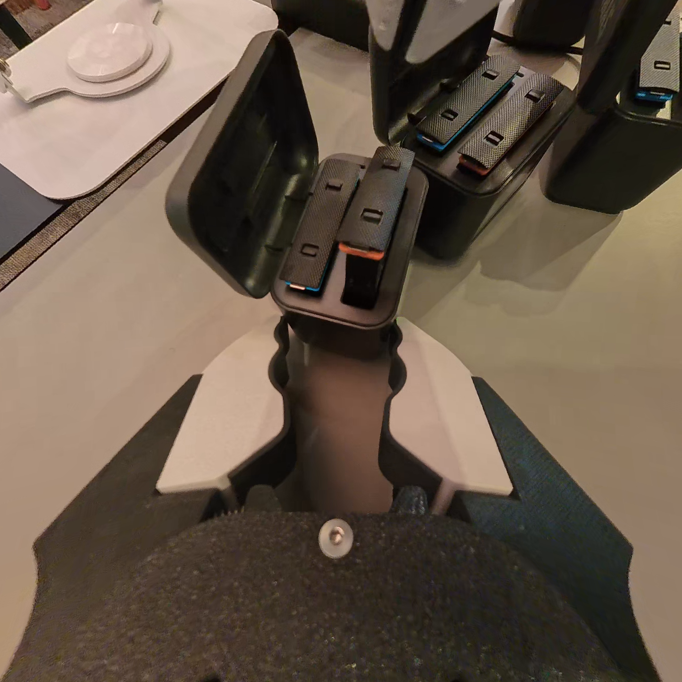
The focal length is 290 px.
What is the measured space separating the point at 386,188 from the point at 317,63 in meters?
0.204

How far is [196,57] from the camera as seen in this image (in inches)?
8.58

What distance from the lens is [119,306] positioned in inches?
6.37

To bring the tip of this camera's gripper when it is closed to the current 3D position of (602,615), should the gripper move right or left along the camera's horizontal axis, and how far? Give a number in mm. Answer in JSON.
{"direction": "right", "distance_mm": 42}

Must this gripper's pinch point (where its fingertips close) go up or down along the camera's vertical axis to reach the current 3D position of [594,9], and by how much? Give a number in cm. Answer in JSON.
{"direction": "up", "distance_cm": 14.3}

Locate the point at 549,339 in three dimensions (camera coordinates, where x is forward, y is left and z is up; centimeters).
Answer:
(14.4, -10.5, 0.1)

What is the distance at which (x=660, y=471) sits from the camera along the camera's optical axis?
12.3 cm

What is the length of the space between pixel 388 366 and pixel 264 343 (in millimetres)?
65

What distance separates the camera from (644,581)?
0.369 ft

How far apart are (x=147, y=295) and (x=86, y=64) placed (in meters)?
0.195

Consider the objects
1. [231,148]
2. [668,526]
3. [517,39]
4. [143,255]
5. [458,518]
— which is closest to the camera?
[458,518]

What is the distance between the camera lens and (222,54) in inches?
8.57

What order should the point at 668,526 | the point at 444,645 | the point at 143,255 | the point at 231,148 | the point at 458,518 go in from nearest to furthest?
the point at 444,645
the point at 458,518
the point at 231,148
the point at 668,526
the point at 143,255

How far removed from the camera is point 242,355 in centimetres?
10.0

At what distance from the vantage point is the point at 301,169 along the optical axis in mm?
123

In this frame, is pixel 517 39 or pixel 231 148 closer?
pixel 231 148

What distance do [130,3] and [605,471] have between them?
45.6 centimetres

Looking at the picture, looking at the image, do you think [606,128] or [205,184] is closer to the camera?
[205,184]

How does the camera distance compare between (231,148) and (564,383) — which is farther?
(564,383)

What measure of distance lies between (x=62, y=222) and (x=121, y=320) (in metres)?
0.091

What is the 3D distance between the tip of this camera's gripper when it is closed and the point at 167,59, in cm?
25.2

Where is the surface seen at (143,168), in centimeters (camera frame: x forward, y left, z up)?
(19.2, 13.3, 11.6)

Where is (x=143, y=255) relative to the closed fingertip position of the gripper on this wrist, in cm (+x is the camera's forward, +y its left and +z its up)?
(2.8, 11.7, 4.2)

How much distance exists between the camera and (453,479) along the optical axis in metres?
0.063

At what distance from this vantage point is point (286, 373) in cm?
11.4

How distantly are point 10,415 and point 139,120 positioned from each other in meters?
0.202

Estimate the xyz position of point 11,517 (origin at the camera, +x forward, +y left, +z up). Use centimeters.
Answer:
(13.1, 15.1, -8.1)
